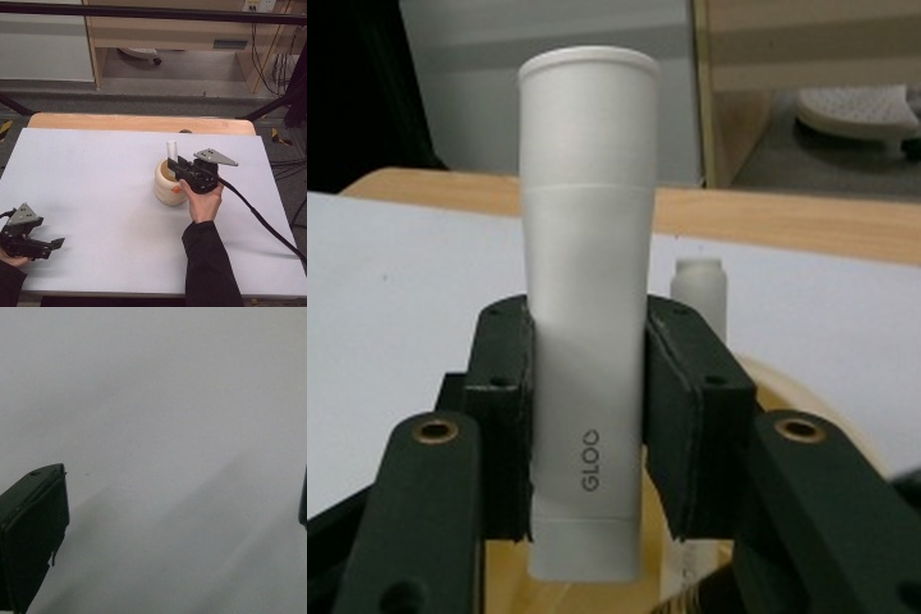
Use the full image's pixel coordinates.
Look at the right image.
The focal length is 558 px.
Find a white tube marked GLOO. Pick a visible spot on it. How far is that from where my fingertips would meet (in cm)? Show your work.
Where the fingertips would meet: at (580, 339), depth ≈ 11.2 cm
White tube marked GLOO: at (587, 295), depth ≈ 8.8 cm
Forward = object depth - fingertip depth = 8.8 - 11.2 = -2.4 cm
Right of the fingertips ≈ -0.1 cm
Down from the fingertips ≈ -0.8 cm
Straight-line distance = √(forward² + right² + down²) = √((-2.4)² + (-0.1)² + (-0.8)²) = 2.5 cm
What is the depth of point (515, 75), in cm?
154.6
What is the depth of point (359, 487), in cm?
25.4
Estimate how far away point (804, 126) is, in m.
1.752
